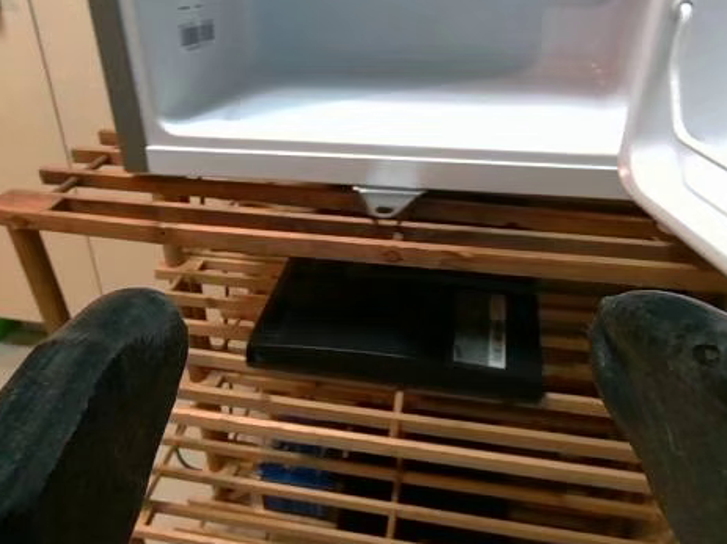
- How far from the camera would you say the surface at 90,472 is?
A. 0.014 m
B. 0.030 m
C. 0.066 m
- C. 0.066 m
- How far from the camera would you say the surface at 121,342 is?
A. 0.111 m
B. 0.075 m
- B. 0.075 m
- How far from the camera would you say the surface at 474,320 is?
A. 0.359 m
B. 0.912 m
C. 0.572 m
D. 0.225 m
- C. 0.572 m
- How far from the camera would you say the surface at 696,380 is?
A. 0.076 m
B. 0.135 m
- A. 0.076 m
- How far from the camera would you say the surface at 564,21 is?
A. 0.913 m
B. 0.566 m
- B. 0.566 m
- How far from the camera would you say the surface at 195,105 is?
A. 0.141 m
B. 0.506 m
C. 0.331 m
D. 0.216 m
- B. 0.506 m
